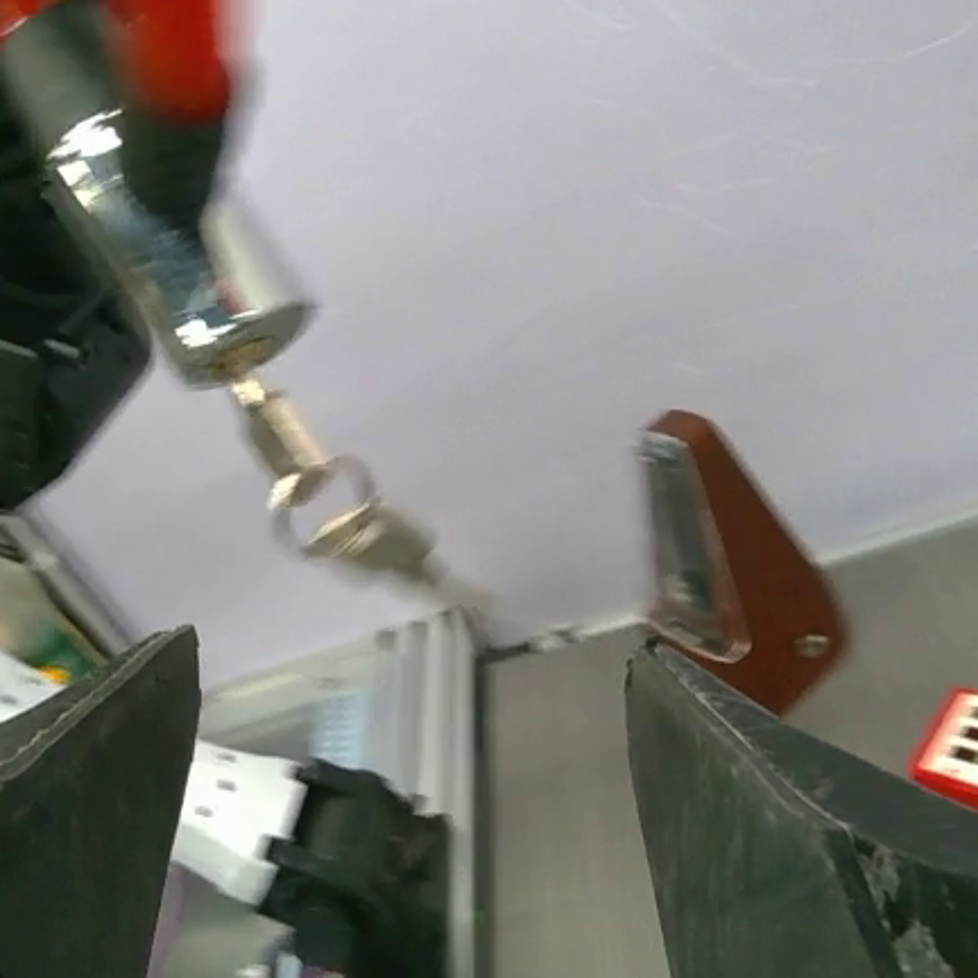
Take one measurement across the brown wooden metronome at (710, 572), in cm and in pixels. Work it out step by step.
True span ≈ 10.3 cm
Edge pixels: (651, 616), (783, 520)
Span in the image = √((783 − 651)² + (616 − 520)²) = 163 px
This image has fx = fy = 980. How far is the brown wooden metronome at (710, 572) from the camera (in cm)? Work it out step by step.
Distance from the camera = focal length × true span / span in the image = 980 × 10.3 / 163 = 61.9 cm
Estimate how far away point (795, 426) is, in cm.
71.6
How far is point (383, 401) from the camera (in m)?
0.72
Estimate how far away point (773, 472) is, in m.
0.74
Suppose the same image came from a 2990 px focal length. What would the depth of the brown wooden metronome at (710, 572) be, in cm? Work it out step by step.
Distance from the camera = focal length × true span / span in the image = 2990 × 10.3 / 163 = 188.9 cm
